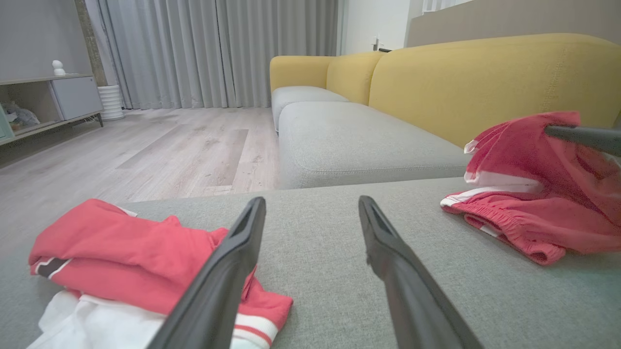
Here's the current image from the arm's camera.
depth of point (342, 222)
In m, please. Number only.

0.30

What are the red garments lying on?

They are lying on a grey fabric surface.

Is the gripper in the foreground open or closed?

The gripper in the foreground is open.

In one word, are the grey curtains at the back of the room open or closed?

Closed

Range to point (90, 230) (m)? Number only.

0.21

